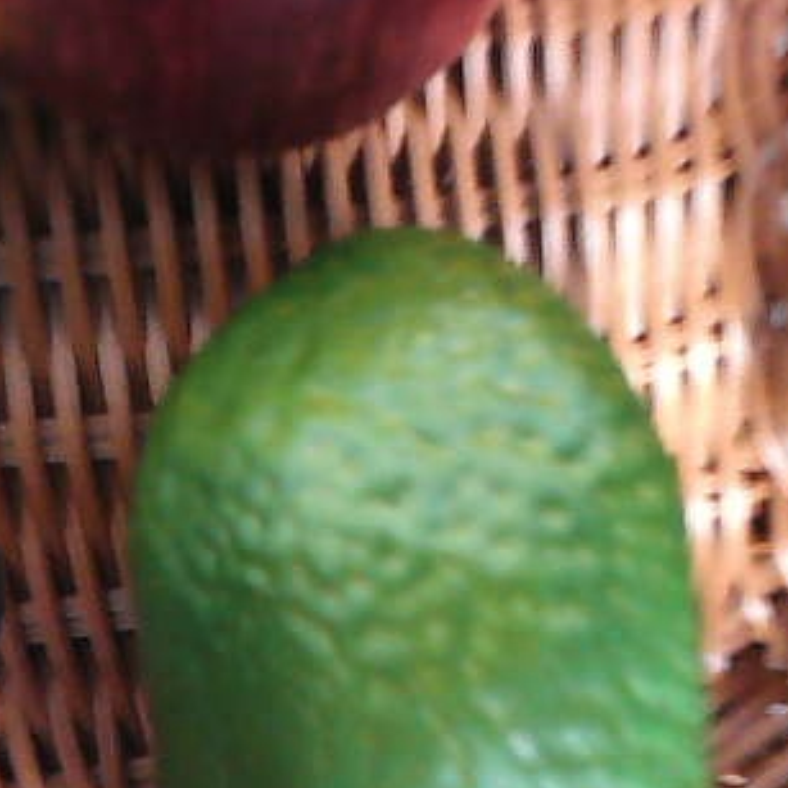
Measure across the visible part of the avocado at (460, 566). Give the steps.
Real size ≈ 5.3 cm
Opposite edges: (134, 585), (690, 554)
Apparent size = √((690 − 134)² + (585 − 554)²) = 557 px
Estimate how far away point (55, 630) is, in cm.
14.8
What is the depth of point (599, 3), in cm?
14.9
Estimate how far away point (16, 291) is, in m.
0.14
